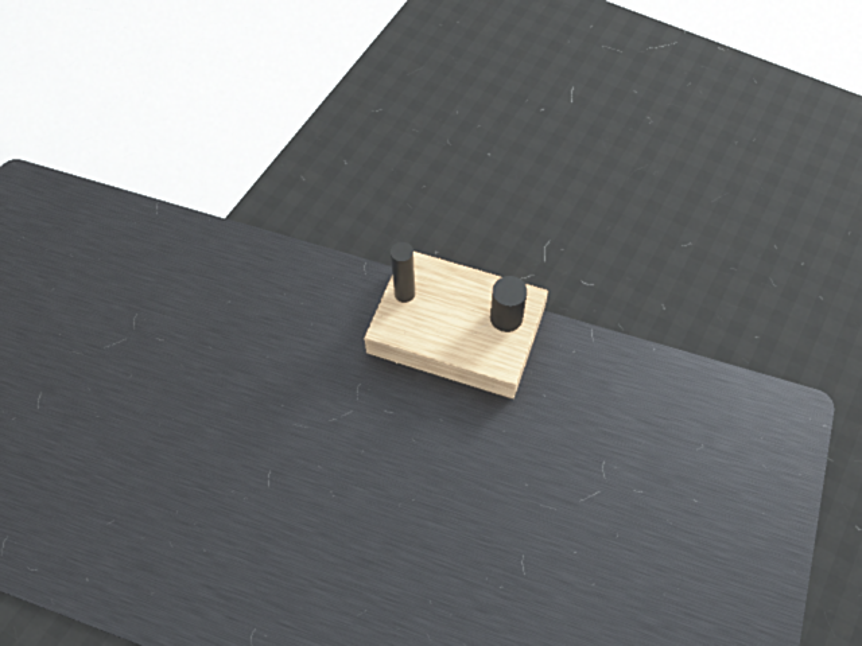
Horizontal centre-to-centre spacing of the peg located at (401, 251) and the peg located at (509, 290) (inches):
3
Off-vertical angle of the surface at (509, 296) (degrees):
90
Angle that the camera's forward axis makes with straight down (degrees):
29
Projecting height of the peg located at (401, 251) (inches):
2
